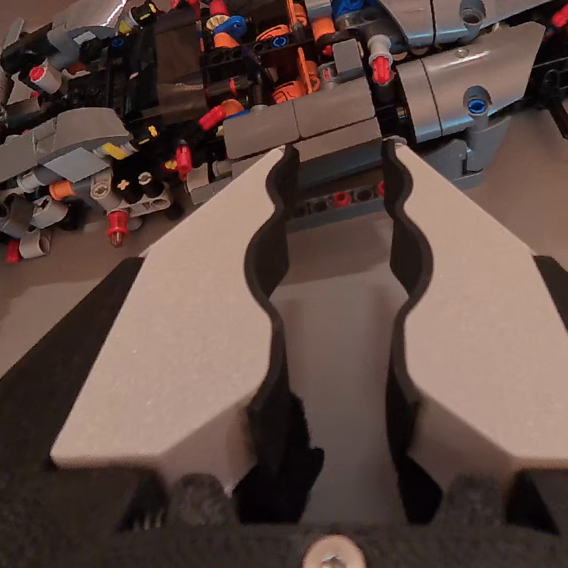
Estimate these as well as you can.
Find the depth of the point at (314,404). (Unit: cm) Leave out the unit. 17.2
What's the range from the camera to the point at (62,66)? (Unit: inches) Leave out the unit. 8.4
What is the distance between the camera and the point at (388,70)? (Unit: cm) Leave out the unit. 15.1
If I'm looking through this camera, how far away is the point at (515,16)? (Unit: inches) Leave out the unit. 6.0
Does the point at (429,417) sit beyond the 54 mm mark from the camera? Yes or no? yes
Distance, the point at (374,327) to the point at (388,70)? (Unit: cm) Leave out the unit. 8.1
